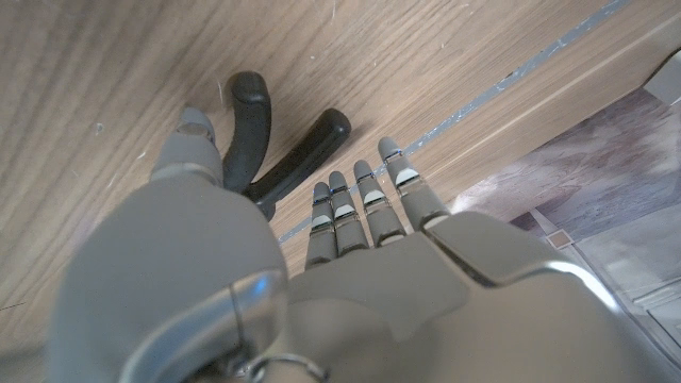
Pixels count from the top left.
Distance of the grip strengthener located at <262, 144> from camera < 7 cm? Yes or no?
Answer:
no
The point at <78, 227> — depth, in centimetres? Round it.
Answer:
17 cm
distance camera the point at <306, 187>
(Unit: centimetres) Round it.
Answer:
25 cm
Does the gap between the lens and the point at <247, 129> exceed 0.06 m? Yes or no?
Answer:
yes
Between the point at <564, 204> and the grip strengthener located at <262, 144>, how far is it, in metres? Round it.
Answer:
0.53 m
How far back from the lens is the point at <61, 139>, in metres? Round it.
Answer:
0.12 m
